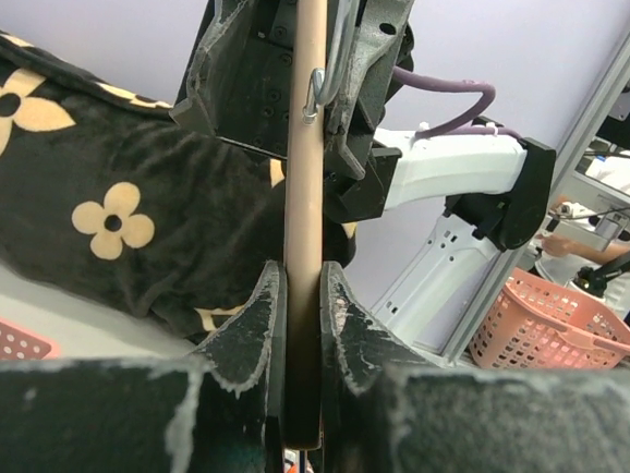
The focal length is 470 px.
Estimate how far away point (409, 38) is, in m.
0.319
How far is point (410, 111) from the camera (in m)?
0.761
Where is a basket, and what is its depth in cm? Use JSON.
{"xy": [550, 328], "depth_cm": 84.5}
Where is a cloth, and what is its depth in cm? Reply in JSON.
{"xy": [126, 208], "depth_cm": 58.7}
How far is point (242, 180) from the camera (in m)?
0.602
